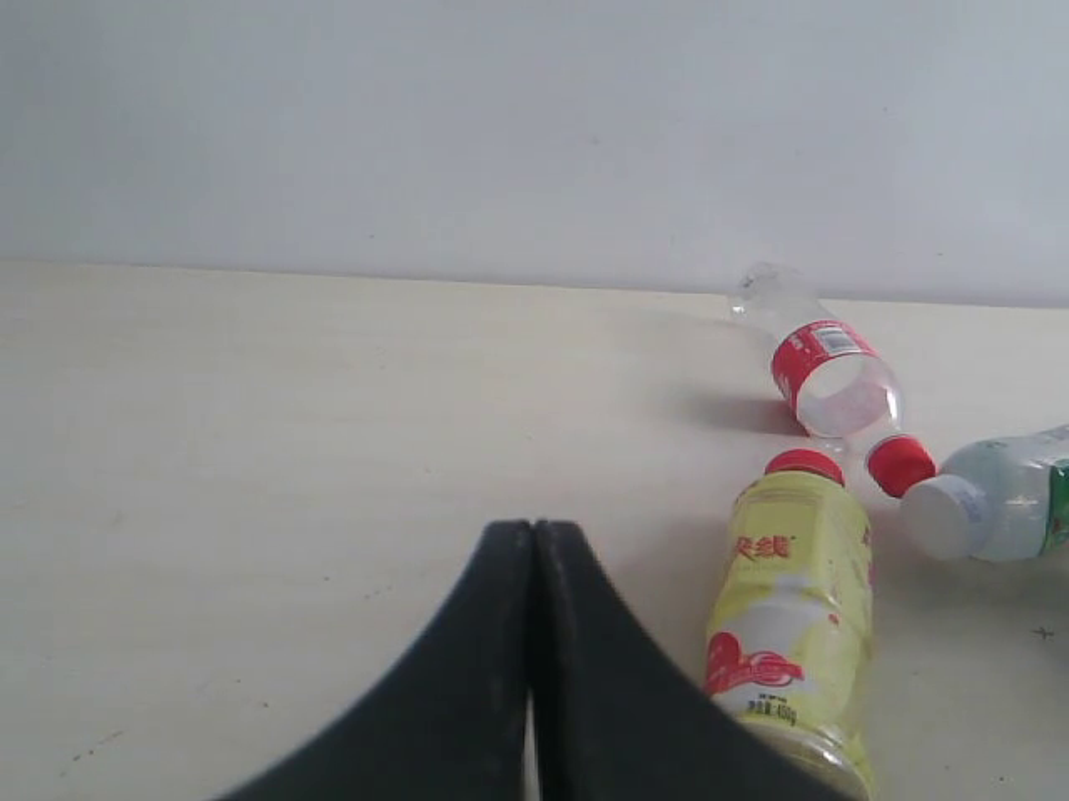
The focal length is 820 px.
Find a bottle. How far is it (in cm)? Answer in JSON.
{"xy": [789, 634], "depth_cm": 30.2}
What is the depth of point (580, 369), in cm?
57.8
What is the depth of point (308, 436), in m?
0.48
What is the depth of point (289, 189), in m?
0.64
